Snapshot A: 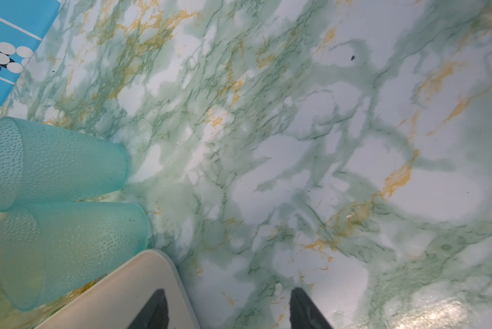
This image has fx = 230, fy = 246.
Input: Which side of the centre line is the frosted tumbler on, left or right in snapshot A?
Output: Left
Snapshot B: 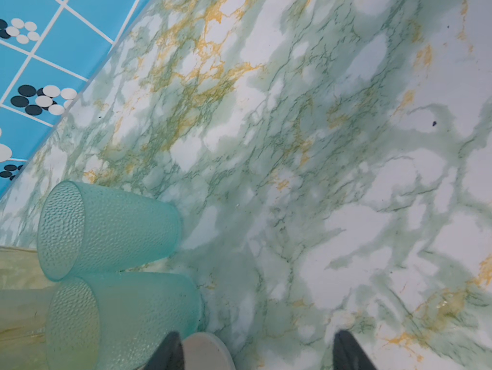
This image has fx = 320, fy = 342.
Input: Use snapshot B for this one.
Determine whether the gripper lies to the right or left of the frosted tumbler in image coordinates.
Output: Right
